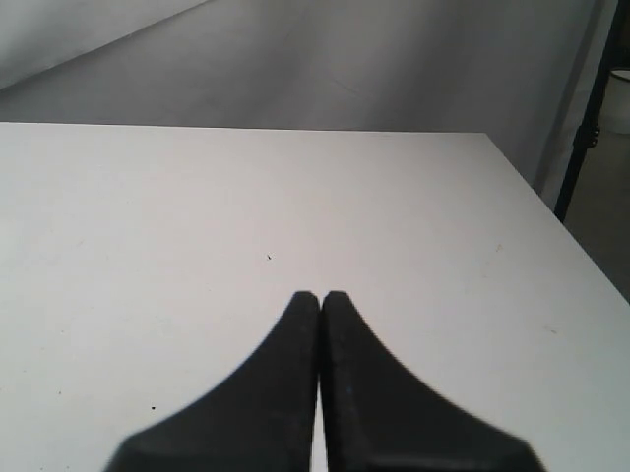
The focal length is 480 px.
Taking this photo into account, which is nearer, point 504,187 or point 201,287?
point 201,287

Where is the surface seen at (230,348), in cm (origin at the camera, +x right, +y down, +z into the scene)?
(-5.8, 9.3, 34.1)

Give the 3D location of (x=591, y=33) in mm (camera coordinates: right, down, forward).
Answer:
(465, -306, 821)

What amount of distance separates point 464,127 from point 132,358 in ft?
2.523

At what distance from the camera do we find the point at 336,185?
0.536 metres

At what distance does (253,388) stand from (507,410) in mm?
288

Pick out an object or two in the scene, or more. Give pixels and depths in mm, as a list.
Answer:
- dark stand leg [583,129]: 843 mm

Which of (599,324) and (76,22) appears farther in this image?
(76,22)

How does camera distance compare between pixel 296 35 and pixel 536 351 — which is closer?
pixel 536 351

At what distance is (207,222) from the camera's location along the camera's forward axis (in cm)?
46.7

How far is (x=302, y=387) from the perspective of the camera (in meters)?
0.073

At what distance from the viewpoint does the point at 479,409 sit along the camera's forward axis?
1.016 ft

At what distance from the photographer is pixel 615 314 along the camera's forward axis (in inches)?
15.17

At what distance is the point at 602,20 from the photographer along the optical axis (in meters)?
0.802

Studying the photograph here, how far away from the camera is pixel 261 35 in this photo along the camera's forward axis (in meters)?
0.829

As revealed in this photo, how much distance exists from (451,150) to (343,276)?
0.293 metres

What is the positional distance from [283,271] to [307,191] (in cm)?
13.5

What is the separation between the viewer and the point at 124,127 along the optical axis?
64.0 centimetres
